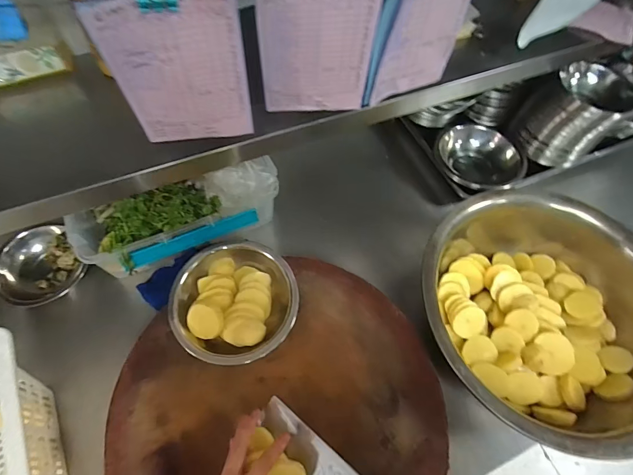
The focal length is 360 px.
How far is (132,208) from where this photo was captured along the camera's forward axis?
64.5cm

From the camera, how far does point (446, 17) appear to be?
0.457 metres

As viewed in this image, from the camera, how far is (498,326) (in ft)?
2.161

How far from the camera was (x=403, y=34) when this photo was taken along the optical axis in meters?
0.445

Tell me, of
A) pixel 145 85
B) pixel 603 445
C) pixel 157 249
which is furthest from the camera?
pixel 157 249

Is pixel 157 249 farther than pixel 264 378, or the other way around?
pixel 157 249

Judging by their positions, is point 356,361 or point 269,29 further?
point 356,361

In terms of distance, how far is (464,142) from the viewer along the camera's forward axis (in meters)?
0.857

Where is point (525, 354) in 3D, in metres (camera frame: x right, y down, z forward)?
(0.353, 0.198, 0.632)

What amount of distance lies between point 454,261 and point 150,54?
2.028 ft

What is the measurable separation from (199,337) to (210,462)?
16.7cm

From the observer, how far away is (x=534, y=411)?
580 mm

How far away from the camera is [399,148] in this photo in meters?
0.992

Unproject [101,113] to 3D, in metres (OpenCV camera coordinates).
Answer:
(-0.371, -0.213, 0.613)

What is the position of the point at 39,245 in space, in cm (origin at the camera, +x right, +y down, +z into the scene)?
(-53.8, 1.7, 68.8)

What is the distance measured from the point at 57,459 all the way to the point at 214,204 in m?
0.470

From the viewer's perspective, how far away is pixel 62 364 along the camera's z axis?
658 mm

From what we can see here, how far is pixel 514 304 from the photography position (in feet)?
2.184

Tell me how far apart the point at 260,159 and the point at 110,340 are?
0.466 meters

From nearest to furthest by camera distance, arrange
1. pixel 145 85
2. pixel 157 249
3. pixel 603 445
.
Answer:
pixel 145 85, pixel 603 445, pixel 157 249

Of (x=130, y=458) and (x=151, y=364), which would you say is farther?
(x=151, y=364)

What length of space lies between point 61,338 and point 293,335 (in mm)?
464

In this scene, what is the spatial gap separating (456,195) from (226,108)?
56.7cm
